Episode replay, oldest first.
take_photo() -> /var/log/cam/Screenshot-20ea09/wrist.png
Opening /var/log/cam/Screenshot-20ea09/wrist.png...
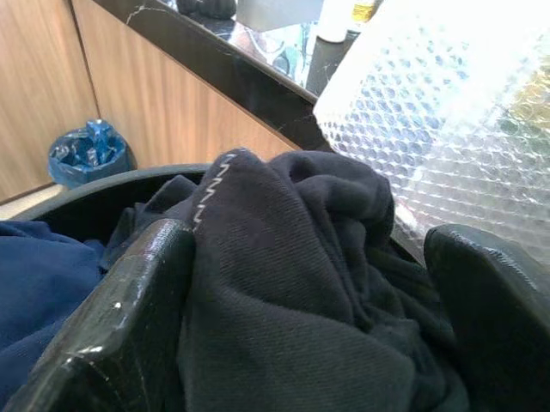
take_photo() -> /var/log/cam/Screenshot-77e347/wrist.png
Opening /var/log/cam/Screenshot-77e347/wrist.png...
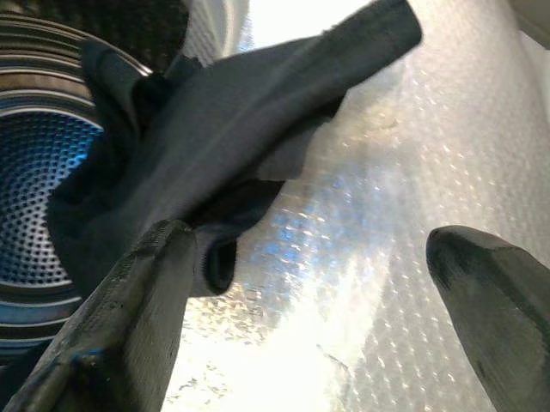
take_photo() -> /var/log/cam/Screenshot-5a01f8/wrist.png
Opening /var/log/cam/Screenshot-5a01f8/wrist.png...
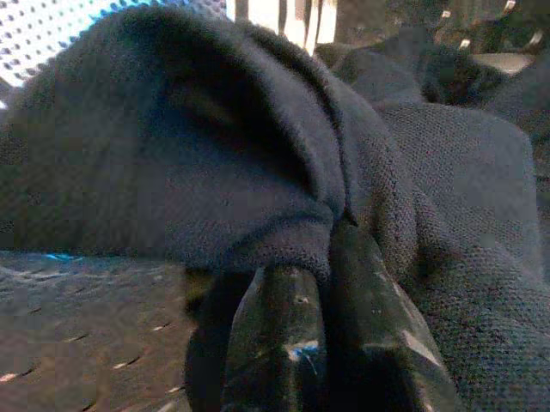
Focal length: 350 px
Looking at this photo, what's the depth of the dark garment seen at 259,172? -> 70mm.
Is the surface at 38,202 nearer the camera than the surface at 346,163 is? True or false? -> True.
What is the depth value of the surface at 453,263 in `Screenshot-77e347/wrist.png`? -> 89mm.
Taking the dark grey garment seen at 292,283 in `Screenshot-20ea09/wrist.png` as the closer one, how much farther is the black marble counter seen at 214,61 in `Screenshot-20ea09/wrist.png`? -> 516mm.
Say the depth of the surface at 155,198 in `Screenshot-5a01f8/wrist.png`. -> 64mm.
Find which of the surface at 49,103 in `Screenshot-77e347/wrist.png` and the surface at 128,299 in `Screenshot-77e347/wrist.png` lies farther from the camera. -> The surface at 49,103 in `Screenshot-77e347/wrist.png`.
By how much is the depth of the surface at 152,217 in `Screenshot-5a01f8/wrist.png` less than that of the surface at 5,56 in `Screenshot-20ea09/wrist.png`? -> 799mm.
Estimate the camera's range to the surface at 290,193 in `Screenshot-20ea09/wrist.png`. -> 102mm.
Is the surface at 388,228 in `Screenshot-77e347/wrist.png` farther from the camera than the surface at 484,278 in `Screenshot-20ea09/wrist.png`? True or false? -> True.
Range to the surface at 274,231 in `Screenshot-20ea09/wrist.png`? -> 97mm.
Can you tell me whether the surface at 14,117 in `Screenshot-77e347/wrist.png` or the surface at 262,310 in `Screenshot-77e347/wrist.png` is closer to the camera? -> The surface at 262,310 in `Screenshot-77e347/wrist.png`.
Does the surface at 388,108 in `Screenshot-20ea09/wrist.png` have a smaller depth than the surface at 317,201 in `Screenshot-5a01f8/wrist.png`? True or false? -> False.
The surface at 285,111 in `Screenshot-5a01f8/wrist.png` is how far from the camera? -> 66mm.
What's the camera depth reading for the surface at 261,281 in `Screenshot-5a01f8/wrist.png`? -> 63mm.
